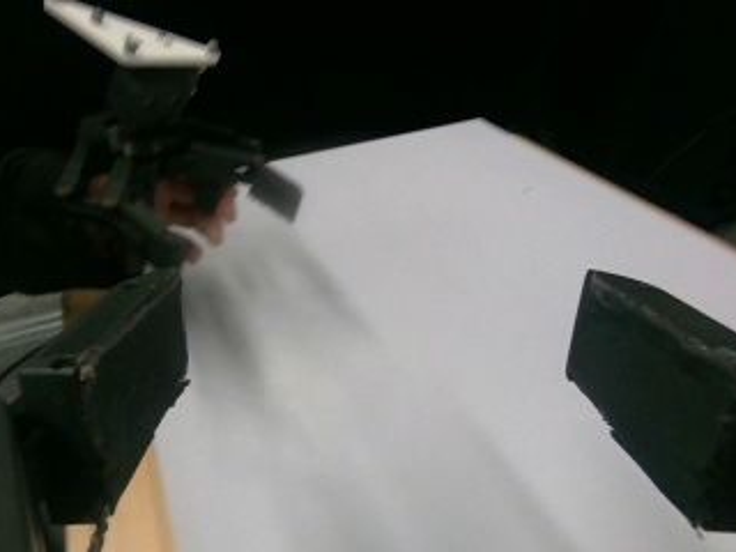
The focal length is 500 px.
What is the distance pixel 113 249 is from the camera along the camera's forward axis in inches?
13.01

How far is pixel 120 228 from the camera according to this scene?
0.805 ft

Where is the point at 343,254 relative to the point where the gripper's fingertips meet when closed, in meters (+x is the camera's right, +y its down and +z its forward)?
(-0.022, -0.026, 0.343)

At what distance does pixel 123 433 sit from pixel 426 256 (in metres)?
0.397

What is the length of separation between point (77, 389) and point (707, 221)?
1.958 m

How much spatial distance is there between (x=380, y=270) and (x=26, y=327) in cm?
121.4

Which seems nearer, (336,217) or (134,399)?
(134,399)

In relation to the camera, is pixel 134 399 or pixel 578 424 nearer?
pixel 134 399

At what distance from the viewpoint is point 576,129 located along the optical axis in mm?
1617

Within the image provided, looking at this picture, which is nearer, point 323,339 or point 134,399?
point 134,399

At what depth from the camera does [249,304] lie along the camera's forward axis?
39.8cm

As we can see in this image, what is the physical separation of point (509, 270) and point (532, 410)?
0.148 m

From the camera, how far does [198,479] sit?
0.277 meters

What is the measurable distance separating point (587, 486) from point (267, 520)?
0.176 meters

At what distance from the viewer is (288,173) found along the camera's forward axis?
0.585 metres

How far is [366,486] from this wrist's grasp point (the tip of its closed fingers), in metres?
0.200

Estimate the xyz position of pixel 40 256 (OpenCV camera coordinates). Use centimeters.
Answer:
(-22.2, -1.3, 32.0)

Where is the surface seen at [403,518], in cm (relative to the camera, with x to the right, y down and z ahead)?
(1.8, 12.8, 26.6)

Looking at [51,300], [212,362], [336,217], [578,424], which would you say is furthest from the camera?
[51,300]

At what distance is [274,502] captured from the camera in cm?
26.9

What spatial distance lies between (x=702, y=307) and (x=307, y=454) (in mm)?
325

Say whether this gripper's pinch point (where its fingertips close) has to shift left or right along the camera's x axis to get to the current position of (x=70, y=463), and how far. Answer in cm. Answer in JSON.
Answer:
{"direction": "left", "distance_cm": 3.8}

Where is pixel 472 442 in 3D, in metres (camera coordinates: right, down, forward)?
(0.062, 0.100, 0.304)

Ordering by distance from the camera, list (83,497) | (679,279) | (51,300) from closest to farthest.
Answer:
(83,497) < (679,279) < (51,300)

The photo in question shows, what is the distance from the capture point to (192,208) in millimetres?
337

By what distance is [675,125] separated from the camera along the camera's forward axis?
146.8cm

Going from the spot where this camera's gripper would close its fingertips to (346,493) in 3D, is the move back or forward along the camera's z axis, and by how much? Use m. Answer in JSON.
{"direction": "forward", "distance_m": 0.163}
